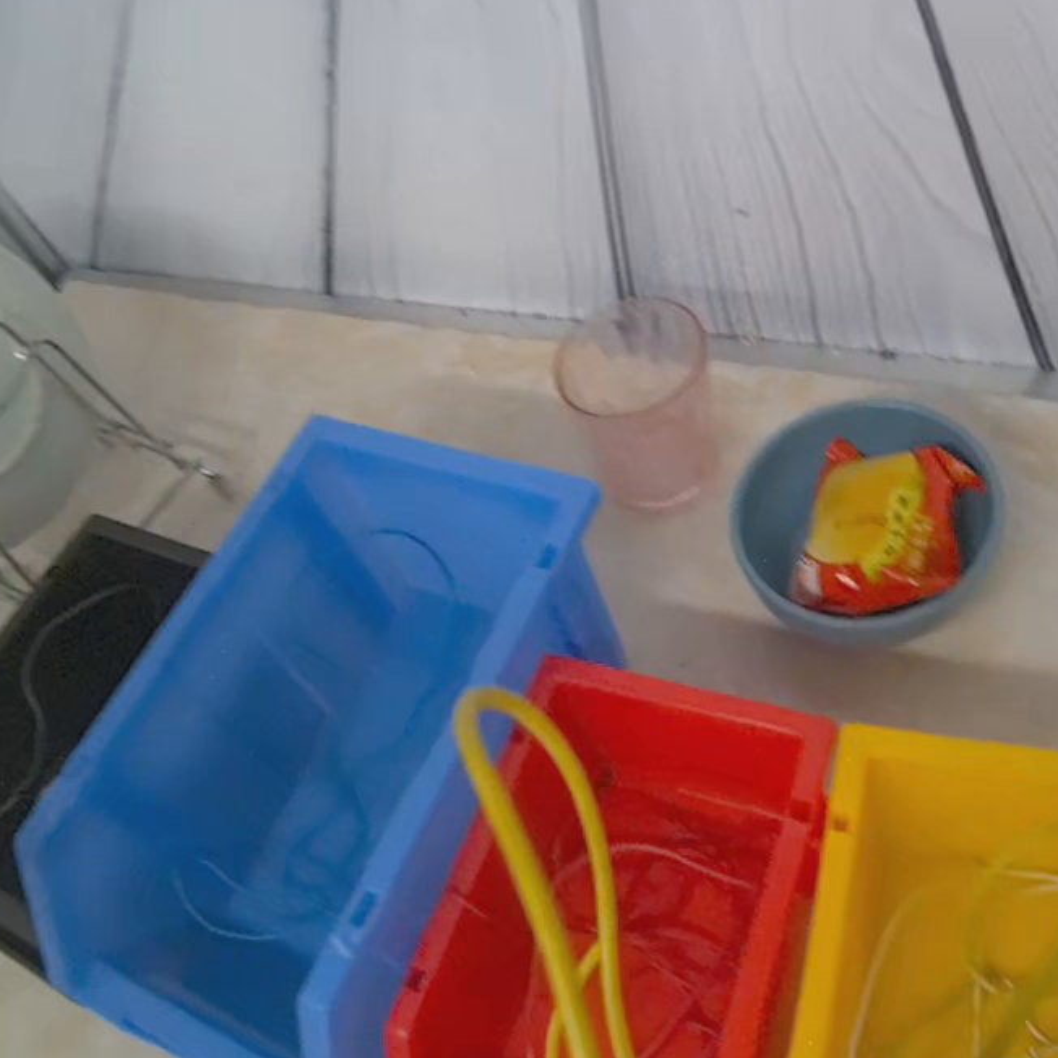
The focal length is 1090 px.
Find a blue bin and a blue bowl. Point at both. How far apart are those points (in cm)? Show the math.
Blue bin: pixel (244, 838), depth ≈ 48.3 cm
Blue bowl: pixel (881, 425), depth ≈ 50.7 cm
Gap across the image ≈ 33.5 cm
Depth gap = 50.7 - 48.3 = 2.4 cm
Total distance = √(gap across the image² + depth gap²) = √(33.5² + 2.4²) = 33.6 cm
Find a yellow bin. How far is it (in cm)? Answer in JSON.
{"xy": [935, 804], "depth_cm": 38.0}
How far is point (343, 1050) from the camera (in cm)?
34.7
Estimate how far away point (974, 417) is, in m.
0.537
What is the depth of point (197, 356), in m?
0.717
